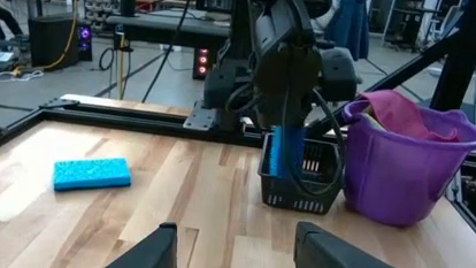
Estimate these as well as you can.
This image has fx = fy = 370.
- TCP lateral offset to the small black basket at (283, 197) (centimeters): 9 right
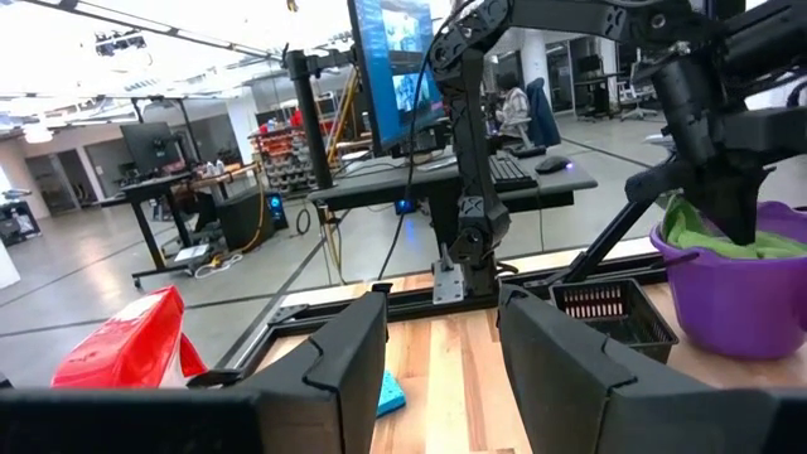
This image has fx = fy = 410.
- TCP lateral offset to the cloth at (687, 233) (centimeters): 29 right
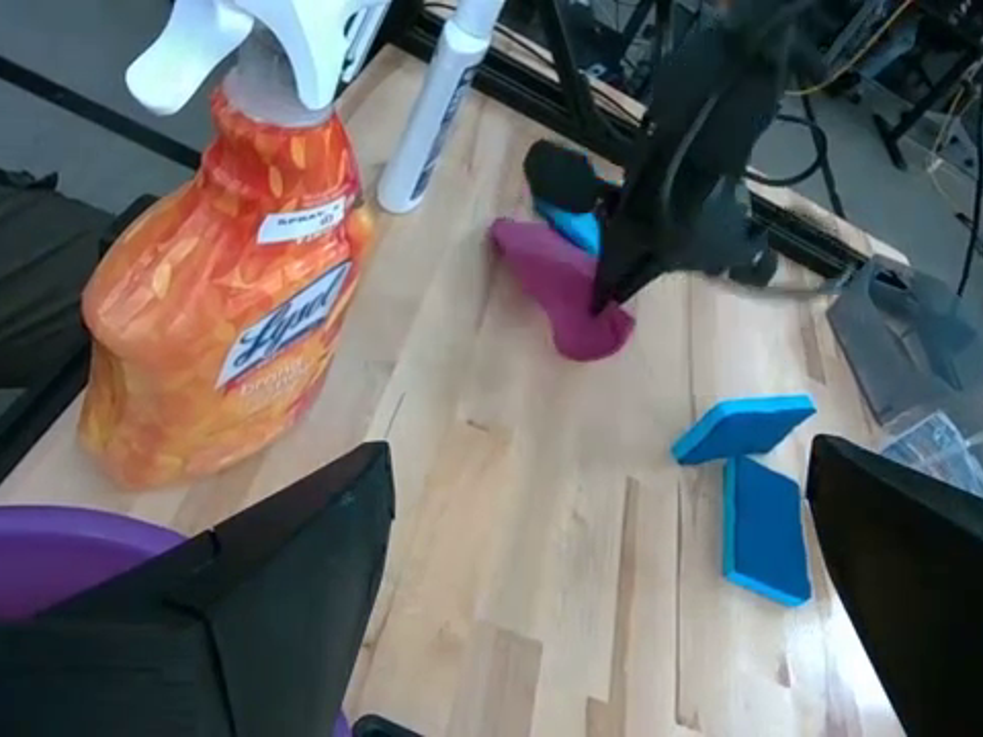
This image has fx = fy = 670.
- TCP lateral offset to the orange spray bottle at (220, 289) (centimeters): 14 left
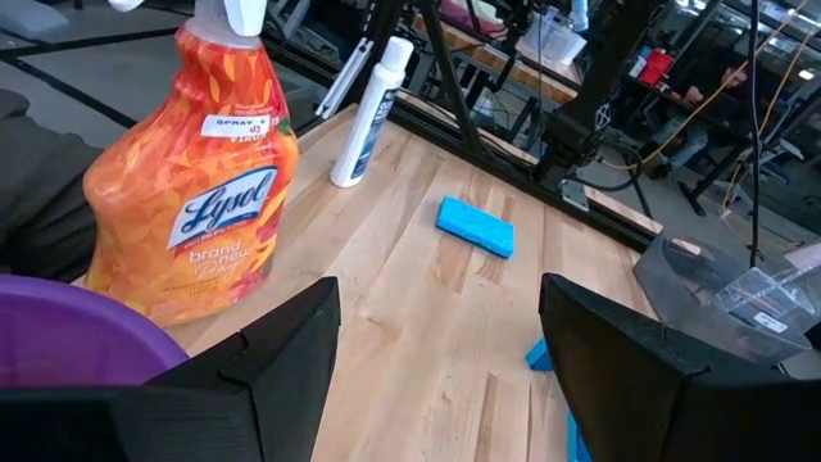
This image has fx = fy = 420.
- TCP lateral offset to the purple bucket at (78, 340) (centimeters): 13 left
